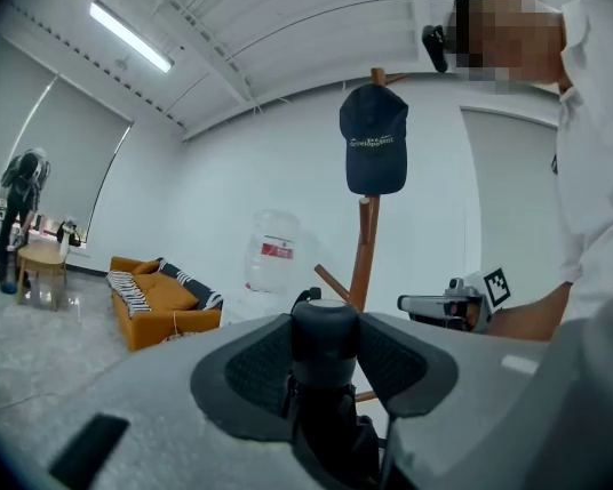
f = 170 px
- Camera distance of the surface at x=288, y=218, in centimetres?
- 97 centimetres
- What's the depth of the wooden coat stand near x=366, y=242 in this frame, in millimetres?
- 300 millimetres
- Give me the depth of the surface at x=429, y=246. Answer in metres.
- 0.77 metres
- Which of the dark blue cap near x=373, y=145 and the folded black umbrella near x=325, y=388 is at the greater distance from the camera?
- The dark blue cap
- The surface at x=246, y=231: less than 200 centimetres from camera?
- Yes
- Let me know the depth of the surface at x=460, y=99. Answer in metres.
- 0.76 metres
